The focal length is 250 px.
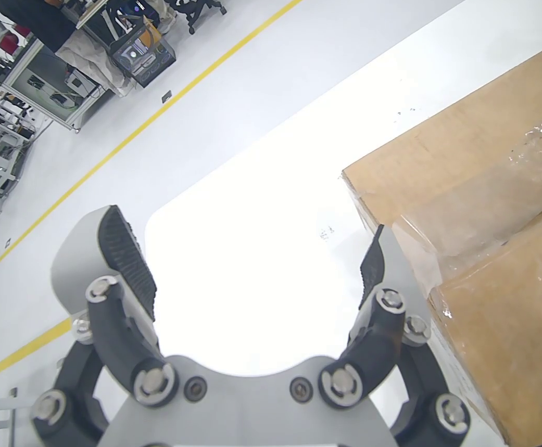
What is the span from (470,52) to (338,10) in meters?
1.504

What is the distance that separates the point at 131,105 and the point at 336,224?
268.2 cm

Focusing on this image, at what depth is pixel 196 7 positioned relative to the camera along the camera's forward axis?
7.118 ft

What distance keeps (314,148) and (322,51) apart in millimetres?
1296

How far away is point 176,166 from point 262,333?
1.497m

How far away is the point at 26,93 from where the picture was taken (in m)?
2.270

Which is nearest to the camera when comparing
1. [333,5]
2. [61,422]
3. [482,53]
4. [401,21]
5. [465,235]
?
[61,422]

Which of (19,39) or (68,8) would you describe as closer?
(68,8)

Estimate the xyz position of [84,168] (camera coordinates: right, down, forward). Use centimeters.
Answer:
(-187.3, -54.6, 228.5)

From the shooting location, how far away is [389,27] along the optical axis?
50.10 inches

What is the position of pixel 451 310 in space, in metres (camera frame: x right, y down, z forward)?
(0.127, 0.061, 0.180)

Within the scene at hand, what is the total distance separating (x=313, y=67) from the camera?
4.611 feet

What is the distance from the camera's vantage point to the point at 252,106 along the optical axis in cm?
151.4

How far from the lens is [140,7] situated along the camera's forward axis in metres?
2.422

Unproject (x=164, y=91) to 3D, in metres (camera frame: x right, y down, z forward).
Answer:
(-0.958, -1.187, 2.097)

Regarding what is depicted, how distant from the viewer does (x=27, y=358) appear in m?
1.636

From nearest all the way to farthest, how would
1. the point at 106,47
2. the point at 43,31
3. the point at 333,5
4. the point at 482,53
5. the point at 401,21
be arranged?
the point at 482,53 < the point at 401,21 < the point at 333,5 < the point at 43,31 < the point at 106,47

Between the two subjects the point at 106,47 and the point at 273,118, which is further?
the point at 106,47

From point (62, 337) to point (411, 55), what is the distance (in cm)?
228.7

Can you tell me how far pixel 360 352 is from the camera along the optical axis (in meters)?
0.074

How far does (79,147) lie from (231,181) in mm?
2976

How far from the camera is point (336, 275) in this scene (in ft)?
1.279

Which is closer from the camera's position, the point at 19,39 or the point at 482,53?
the point at 482,53
